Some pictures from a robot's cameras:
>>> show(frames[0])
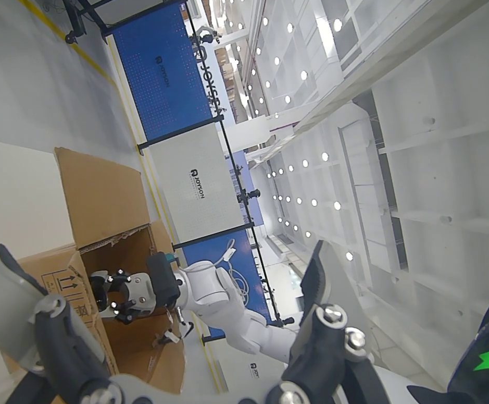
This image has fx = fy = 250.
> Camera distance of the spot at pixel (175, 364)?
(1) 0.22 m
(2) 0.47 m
2
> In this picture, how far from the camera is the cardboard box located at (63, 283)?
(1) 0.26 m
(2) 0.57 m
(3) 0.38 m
1
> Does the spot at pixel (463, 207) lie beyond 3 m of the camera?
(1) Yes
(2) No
1
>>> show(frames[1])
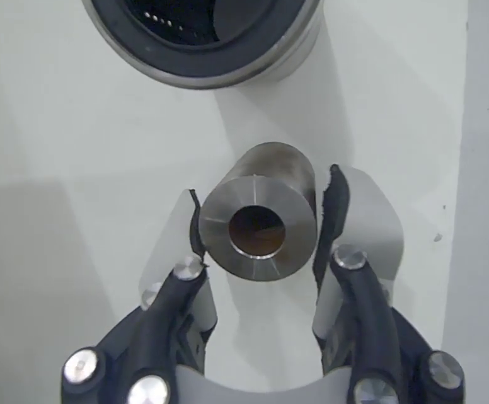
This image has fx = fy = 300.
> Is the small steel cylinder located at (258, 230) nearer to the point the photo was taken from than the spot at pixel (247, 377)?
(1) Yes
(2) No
1
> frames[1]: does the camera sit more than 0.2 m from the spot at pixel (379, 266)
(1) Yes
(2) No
2
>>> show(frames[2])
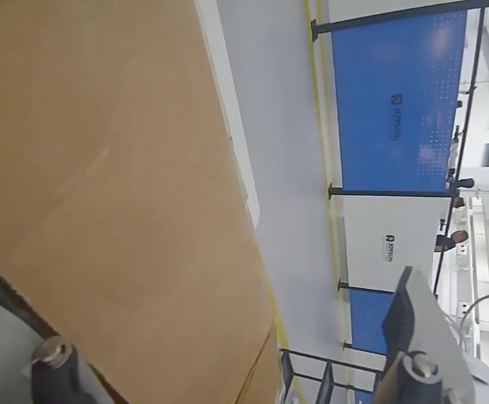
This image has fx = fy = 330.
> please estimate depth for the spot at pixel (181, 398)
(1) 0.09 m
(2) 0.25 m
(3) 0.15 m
3
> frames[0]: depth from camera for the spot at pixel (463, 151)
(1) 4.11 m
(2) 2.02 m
1
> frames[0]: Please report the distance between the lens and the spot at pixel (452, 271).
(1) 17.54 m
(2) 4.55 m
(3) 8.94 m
2
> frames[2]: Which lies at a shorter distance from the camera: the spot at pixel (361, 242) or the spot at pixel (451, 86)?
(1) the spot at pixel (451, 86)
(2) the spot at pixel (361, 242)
1
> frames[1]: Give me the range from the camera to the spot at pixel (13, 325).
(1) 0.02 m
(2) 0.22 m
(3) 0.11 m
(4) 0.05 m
2
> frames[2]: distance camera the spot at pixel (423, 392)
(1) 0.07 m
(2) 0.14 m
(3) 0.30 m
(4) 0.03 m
1
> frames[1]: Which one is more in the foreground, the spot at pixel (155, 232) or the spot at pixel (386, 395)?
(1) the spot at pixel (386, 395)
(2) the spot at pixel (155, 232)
1
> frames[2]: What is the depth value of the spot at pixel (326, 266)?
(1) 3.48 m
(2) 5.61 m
1
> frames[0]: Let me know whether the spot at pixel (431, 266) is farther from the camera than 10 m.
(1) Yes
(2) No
2
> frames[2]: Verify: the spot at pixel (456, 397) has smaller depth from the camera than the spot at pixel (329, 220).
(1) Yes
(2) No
1
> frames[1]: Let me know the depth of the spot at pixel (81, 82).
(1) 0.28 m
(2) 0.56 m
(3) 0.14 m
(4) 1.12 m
3
